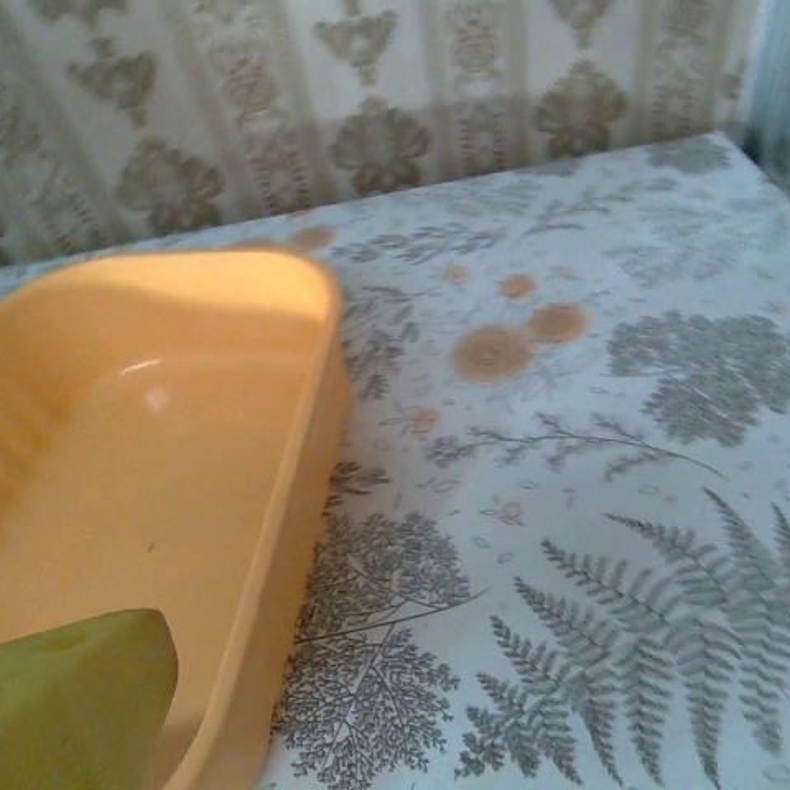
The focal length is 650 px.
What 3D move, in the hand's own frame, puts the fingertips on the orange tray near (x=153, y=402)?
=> left by 16.5 cm / down by 6.7 cm / forward by 21.9 cm
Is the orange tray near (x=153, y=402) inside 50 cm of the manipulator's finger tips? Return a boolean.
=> true
